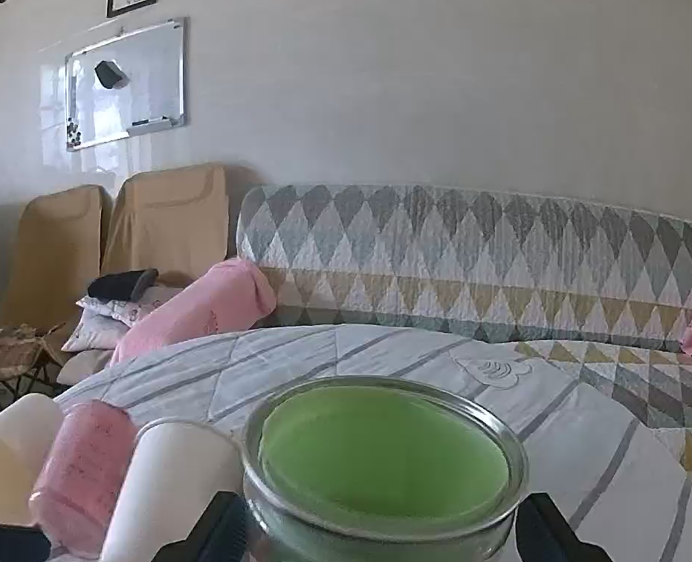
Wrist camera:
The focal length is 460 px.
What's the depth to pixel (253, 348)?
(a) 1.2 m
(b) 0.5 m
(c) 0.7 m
b
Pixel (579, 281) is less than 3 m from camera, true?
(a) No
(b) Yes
b
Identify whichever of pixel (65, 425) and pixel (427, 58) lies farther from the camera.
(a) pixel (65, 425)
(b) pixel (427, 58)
b
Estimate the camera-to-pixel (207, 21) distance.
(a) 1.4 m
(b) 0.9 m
a
